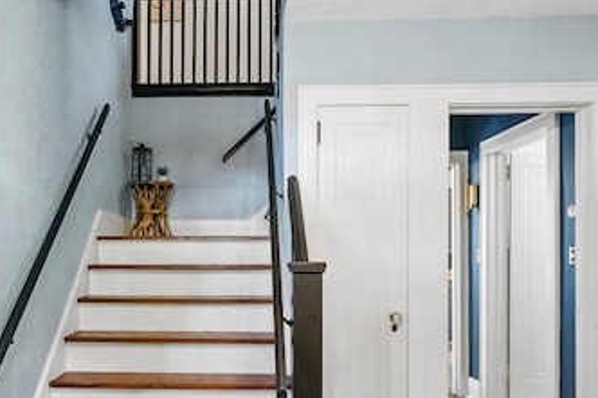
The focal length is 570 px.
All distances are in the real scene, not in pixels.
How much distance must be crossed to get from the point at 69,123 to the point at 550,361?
317 cm

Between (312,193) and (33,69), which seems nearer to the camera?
(33,69)

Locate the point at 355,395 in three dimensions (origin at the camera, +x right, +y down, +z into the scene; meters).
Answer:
(0.30, 1.06, 3.02)

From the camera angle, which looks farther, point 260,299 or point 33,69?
point 260,299

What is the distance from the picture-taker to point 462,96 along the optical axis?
316 centimetres

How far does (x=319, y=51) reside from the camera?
124 inches

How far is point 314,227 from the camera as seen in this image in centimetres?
308

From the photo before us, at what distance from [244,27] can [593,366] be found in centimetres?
351

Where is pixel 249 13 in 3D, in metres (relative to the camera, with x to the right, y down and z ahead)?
(-0.41, -1.44, 4.59)

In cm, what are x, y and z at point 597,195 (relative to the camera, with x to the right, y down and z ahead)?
(154, 0, 317)

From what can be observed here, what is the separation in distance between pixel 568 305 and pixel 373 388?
4.32ft

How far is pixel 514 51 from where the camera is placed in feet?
10.5

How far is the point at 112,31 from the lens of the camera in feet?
13.7

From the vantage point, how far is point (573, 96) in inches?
126

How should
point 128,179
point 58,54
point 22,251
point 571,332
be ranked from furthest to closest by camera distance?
point 128,179 > point 571,332 > point 58,54 > point 22,251

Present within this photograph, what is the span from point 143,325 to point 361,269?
1247 millimetres

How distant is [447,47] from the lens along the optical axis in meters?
3.19

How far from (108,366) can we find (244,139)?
8.17ft

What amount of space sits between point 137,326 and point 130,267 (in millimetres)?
436

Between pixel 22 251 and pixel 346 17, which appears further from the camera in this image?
pixel 346 17

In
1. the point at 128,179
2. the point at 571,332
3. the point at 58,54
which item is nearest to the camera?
the point at 58,54

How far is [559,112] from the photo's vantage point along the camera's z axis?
11.5 ft

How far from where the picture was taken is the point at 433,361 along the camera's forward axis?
3.02 metres
